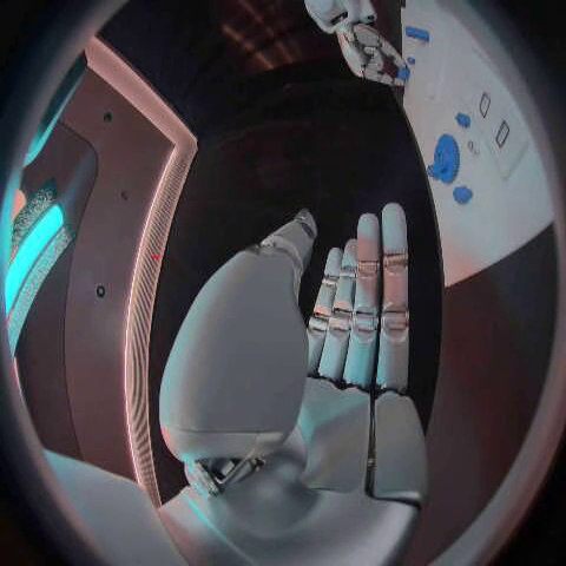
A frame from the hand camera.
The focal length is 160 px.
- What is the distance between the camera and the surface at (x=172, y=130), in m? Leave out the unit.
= 1.71
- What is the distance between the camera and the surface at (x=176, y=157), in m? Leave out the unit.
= 1.81
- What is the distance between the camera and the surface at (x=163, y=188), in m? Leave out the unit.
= 1.62
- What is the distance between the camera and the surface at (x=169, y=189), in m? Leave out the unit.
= 1.63
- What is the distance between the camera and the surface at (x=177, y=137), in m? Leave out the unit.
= 1.79
